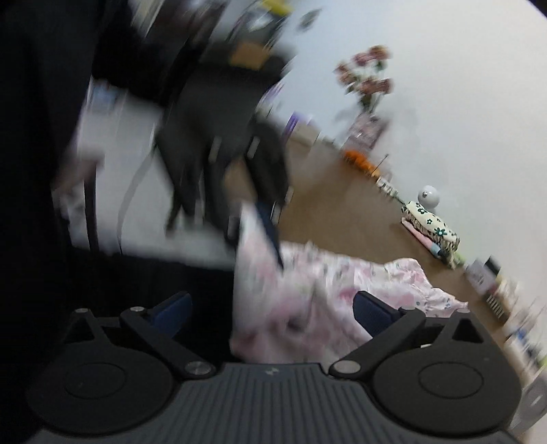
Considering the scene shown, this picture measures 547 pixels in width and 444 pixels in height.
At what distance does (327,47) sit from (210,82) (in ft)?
6.801

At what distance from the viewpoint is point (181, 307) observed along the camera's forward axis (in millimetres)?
116

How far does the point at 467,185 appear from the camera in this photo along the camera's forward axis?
715 mm

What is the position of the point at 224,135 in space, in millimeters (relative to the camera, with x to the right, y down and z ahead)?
(-41, -79, 192)

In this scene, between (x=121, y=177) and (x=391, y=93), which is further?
(x=121, y=177)

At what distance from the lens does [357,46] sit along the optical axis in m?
1.316

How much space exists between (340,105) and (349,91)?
373 millimetres

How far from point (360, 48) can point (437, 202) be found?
4.060 feet

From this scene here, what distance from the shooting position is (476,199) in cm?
67.9

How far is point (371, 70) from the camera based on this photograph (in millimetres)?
928

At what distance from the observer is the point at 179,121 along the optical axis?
0.576 ft

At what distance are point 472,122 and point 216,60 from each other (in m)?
1.016

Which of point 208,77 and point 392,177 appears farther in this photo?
point 392,177

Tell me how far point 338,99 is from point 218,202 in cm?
159.1

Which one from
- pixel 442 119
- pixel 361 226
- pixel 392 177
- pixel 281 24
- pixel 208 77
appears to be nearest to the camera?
pixel 208 77

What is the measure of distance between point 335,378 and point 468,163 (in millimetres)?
1007

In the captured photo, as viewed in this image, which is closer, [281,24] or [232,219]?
[232,219]

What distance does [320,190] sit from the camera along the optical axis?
1.724ft

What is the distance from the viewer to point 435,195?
0.759m

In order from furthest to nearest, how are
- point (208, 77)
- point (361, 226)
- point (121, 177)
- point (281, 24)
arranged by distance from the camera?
1. point (281, 24)
2. point (121, 177)
3. point (361, 226)
4. point (208, 77)

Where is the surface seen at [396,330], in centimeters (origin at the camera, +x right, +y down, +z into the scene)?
(3.9, 3.1, 7.1)

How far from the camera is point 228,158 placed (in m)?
0.202

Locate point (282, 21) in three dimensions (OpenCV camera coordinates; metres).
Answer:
(0.093, -2.736, 2.402)
